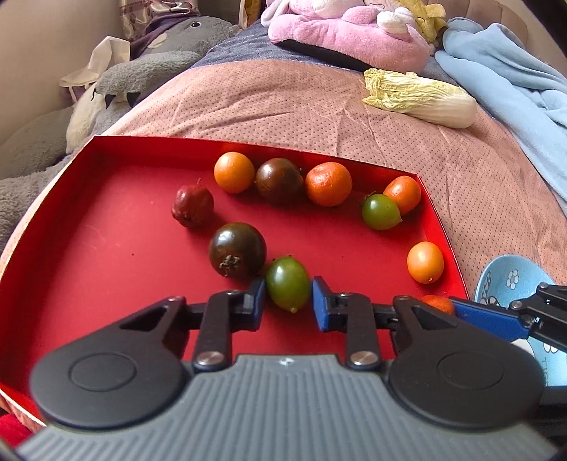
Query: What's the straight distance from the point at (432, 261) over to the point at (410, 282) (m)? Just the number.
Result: 0.026
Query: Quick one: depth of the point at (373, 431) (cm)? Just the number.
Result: 3.7
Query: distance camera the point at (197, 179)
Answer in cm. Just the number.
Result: 22.6
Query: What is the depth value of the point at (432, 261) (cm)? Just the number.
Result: 17.8
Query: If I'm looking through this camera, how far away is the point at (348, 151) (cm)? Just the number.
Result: 28.9
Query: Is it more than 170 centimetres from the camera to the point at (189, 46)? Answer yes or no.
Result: no
